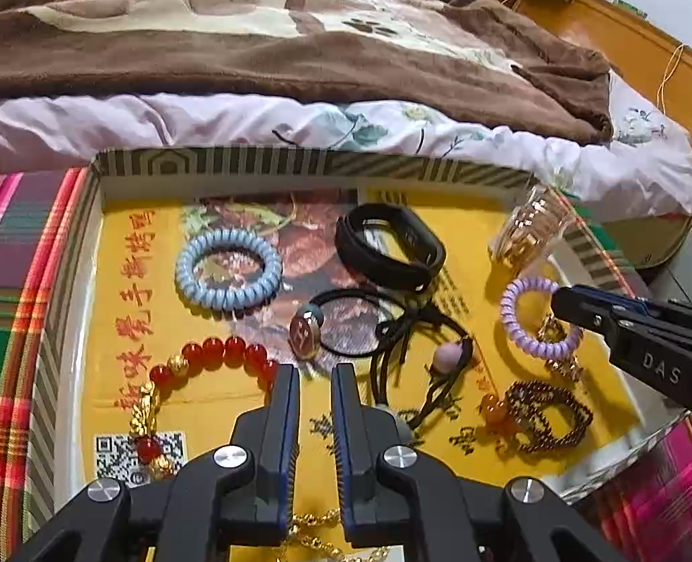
how far away is pixel (39, 558) from pixel (527, 442)
1) 0.201 m
2) 0.406 m
3) 0.820 m
Answer: 1) 0.201 m
i need the depth for pixel (527, 442)
1) 0.020 m
2) 0.086 m
3) 0.182 m
4) 0.041 m
Answer: 3) 0.182 m
Next: pixel (39, 558) or pixel (295, 175), which is closer to the camera?
1) pixel (295, 175)
2) pixel (39, 558)
Answer: 2) pixel (39, 558)
Estimate how far from the lens pixel (284, 520) is.
1) 0.040 m
2) 0.068 m
Answer: 2) 0.068 m
Let me know the depth of pixel (116, 319).
1) 0.174 m
2) 0.382 m
3) 0.838 m
Answer: 1) 0.174 m
I'd like the distance from the camera to pixel (77, 77).
1) 0.165 m
2) 0.379 m
3) 0.250 m
Answer: 2) 0.379 m
how far apart pixel (50, 495) and pixel (77, 77)
1) 1.489 m
2) 0.272 m
3) 0.845 m
4) 0.480 m
Answer: 4) 0.480 m
For the log: distance between pixel (295, 175) and pixel (116, 319)?
1) 0.312 m
2) 0.145 m
Answer: 2) 0.145 m
